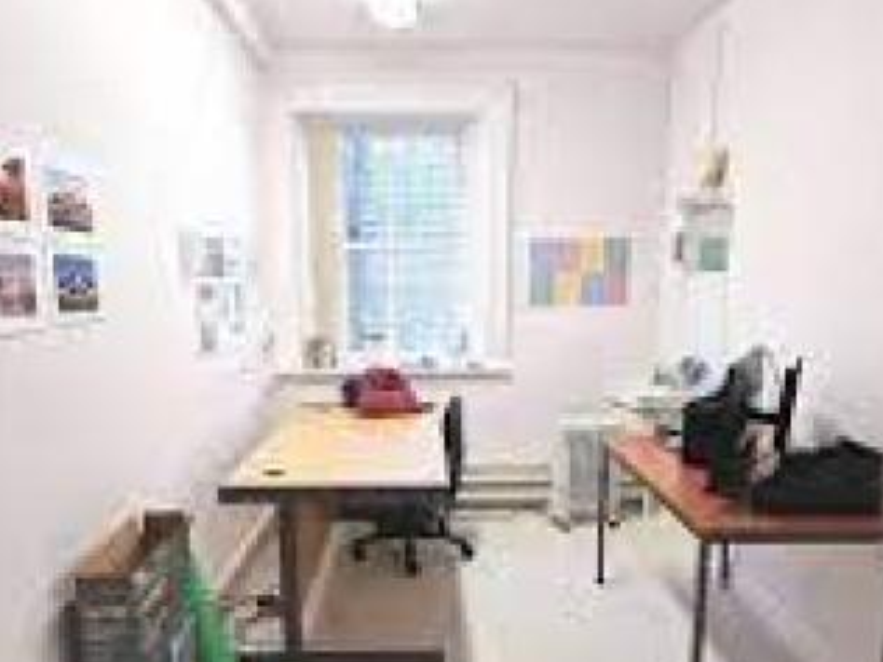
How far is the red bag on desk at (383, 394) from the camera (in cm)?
428.9
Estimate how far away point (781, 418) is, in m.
2.91
